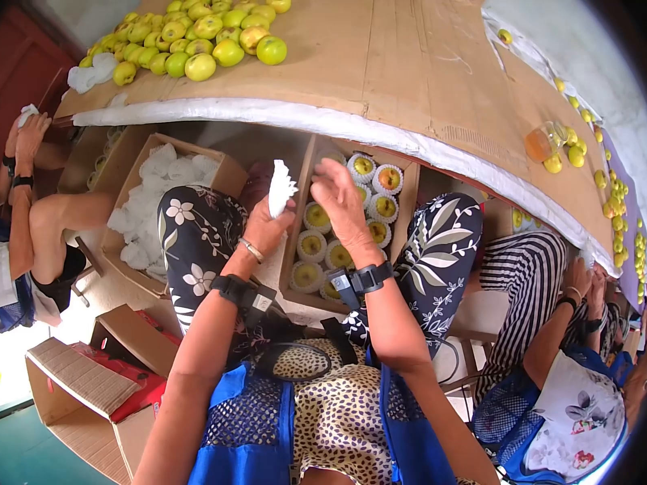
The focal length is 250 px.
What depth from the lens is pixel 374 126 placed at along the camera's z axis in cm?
38.7

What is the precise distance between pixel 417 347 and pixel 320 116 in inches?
15.62

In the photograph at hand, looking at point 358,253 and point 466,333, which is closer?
point 358,253

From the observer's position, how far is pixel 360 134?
393 mm

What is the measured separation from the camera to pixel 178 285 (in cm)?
31.9

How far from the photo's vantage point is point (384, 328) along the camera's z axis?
1.091 ft

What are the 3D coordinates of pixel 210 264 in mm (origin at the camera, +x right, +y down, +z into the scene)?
(-165, 31, 338)

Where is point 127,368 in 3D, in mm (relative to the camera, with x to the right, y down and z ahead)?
(-508, 335, 437)

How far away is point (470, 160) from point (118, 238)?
0.874 metres

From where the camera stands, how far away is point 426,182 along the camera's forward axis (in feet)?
2.819

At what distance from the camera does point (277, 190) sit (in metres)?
0.341

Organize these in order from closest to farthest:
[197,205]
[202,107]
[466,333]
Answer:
1. [197,205]
2. [202,107]
3. [466,333]

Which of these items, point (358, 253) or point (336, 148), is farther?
point (336, 148)

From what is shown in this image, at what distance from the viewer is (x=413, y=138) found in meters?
0.389

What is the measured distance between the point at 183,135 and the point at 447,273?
37.87 inches

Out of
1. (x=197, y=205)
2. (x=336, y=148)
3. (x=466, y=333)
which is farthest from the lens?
(x=466, y=333)

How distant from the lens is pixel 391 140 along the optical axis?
1.285 ft

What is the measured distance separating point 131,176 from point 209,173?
0.782 feet

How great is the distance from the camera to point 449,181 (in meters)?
0.839

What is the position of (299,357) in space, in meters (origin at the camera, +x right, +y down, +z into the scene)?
(-0.032, 0.162, 0.323)

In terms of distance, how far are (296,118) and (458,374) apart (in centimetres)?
92.4

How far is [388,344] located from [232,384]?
0.217 meters
